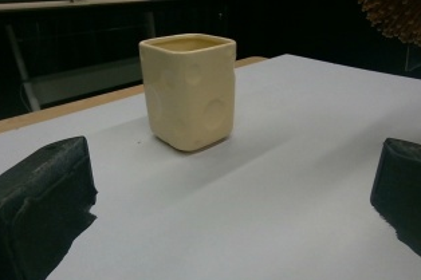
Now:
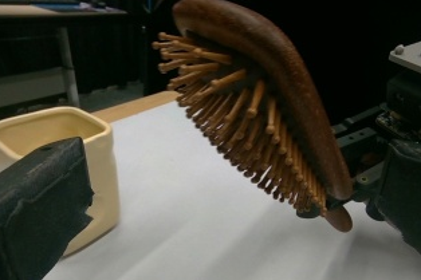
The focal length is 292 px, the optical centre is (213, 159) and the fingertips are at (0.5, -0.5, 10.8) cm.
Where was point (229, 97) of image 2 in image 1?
out of view
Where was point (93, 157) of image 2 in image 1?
[222, 62]
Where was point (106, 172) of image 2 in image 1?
[228, 80]
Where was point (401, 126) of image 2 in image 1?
out of view
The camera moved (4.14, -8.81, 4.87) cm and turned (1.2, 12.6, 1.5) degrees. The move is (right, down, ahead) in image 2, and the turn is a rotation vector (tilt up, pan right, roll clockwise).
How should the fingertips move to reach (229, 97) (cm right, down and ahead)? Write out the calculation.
Same point in image 1: out of view, so can't triangulate
Depth ≈ 12.0 cm
Right of the camera = (x − centre x) × depth / focal length = (229 − 213) × 12.0 / 292 = 0.7 cm
Down from the camera = (y − centre y) × depth / focal length = (97 − 159) × 12.0 / 292 = -2.5 cm
From the fingertips = (right, down, depth) − fingertips = (0.7, -2.5, 12.0) − (0.5, -0.5, 10.8) = (0.2, -2.0, 1.2) cm
Would closing now pinch that exact spot? no
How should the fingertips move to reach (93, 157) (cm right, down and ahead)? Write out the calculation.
Same point in image 1: (222, 62)
Lens distortion: small
Without the rotation = (222, 62) rotated by (-1.2, -12.6, -1.5) degrees = (155, 68)
Disparity in y = 68 − 157 = -89 px
Pixels from centre = 68 − 159 = -91 px
Depth = (focal length × move down − pixels from centre × move ahead) / disparity = (292 × (-8.81) − (-91) × 4.87) / (-89) = (-2572.52 − (-443.17)) / (-89) = -2129.35 / (-89) = 23.9 cm
Right of the camera = (x − centre x) × depth / focal length = (93 − 213) × 23.9 / 292 = -9.8 cm
Down from the camera = (y − centre y) × depth / focal length = (157 − 159) × 23.9 / 292 = -0.2 cm
From the fingertips = (right, down, depth) − fingertips = (-9.8, -0.2, 23.9) − (0.5, -0.5, 10.8) = (-10.3, 0.3, 13.1) cm
Would closing now pinch that exact spot? no
